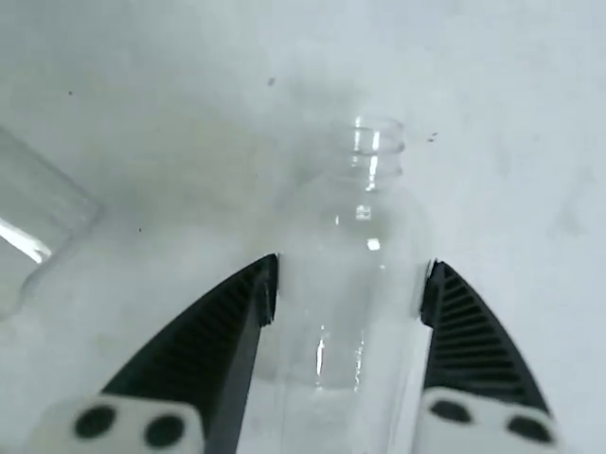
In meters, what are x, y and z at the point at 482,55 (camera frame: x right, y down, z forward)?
(0.055, -0.056, 0.138)

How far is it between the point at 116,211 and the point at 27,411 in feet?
0.339

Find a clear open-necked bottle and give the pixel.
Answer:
(365, 237)

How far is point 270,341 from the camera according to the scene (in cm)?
16.8

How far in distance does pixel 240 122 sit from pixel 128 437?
103mm

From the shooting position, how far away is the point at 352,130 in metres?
0.146

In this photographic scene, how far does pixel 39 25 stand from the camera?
13.4 cm

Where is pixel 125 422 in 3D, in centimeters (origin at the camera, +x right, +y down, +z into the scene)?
(-3.2, 3.3, 7.2)

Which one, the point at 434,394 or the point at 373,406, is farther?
the point at 373,406

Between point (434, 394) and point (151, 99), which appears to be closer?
point (434, 394)

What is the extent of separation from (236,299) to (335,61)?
82mm

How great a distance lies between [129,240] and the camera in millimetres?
157

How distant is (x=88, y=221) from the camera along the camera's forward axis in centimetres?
15.5

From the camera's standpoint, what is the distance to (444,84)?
0.141 meters

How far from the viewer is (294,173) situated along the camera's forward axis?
0.150 metres

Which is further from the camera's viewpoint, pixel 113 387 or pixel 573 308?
pixel 573 308

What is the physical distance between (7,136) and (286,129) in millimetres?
95

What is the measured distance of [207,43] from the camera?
0.137 metres
